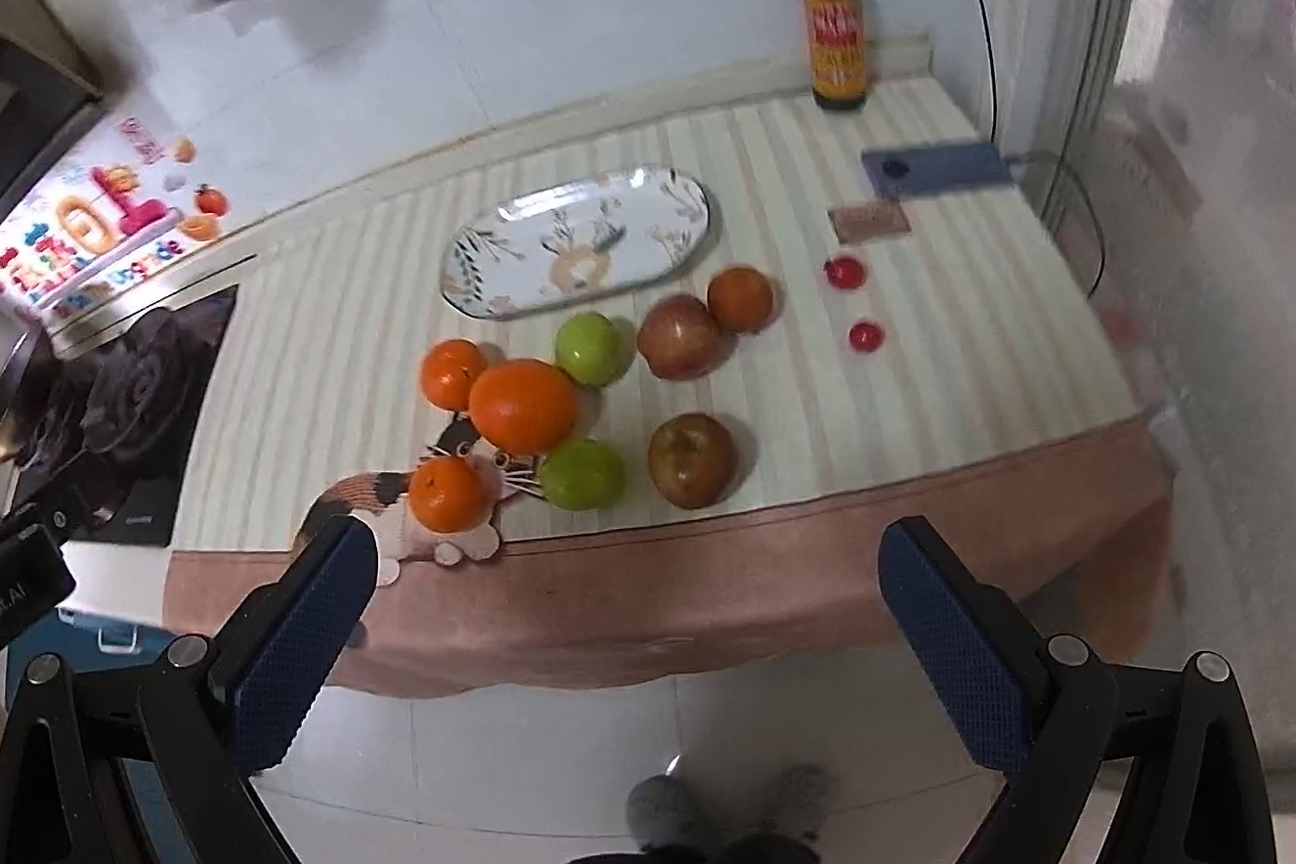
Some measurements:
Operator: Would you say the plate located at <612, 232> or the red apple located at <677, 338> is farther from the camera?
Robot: The plate
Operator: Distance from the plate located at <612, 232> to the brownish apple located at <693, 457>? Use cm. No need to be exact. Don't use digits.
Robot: Twenty-eight centimetres
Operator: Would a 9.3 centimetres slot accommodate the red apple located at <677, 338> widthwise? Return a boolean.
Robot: True
